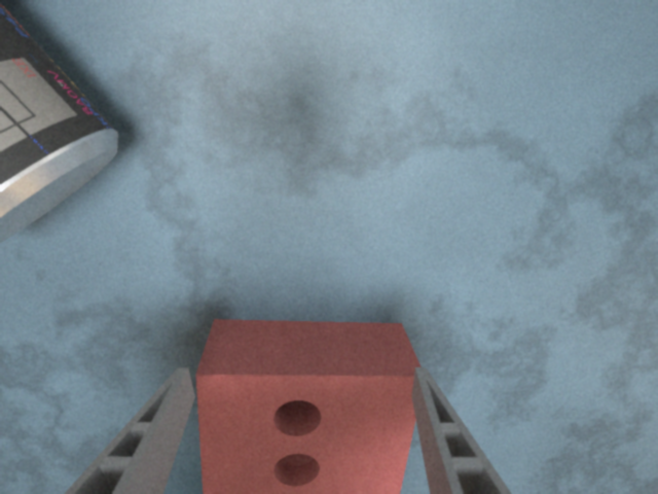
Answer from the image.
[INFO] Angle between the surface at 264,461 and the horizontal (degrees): 0
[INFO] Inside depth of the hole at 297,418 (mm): 17
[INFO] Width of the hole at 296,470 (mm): 20
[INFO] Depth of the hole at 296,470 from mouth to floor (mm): 10
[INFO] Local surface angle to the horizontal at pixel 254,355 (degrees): 90
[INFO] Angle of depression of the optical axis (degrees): 67
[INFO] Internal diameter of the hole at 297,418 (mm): 20
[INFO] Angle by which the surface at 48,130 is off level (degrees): 59
